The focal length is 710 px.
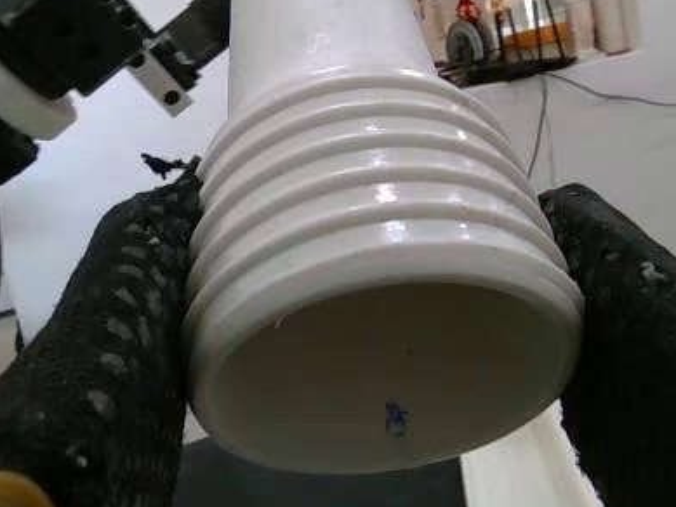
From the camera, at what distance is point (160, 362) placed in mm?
69

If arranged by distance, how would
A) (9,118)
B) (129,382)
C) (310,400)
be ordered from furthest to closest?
1. (9,118)
2. (310,400)
3. (129,382)

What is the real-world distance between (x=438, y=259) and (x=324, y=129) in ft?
0.07

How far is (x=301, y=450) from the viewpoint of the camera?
9.3 cm

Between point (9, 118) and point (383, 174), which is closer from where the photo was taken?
point (383, 174)

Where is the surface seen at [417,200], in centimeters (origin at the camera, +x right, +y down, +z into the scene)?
(0.8, -0.5, 7.0)

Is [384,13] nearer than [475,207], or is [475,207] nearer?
[475,207]

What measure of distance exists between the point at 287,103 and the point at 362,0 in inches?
1.12

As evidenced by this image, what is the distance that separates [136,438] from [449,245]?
0.110ft

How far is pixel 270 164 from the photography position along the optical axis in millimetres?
77

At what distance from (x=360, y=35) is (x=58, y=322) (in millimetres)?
55

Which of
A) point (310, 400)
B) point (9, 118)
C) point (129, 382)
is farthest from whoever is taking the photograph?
point (9, 118)

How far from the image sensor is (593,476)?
81 millimetres

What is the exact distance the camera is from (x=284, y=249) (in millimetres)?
70

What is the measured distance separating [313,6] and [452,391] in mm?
57

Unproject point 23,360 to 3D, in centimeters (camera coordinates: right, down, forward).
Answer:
(-2.9, 1.0, 6.3)

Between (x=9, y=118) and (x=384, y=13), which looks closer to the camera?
(x=384, y=13)

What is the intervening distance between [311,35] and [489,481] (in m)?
0.32

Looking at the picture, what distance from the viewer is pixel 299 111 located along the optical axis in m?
0.08

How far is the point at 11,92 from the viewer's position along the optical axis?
7.29 inches

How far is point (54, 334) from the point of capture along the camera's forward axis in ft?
0.21

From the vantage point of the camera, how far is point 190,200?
86 mm

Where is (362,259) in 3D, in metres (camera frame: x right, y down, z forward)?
(0.002, 0.000, 0.066)
